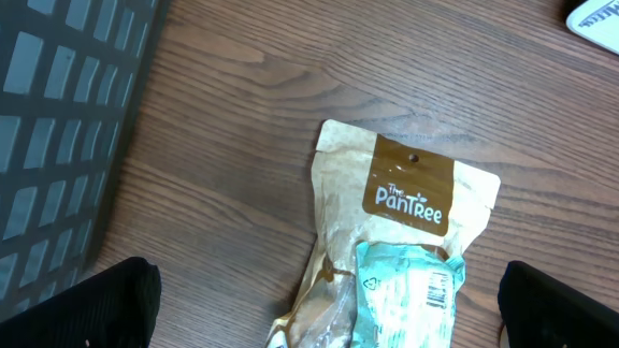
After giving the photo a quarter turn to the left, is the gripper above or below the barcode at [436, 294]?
Below.
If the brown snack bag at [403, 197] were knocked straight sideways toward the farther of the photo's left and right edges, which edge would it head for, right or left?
Left.
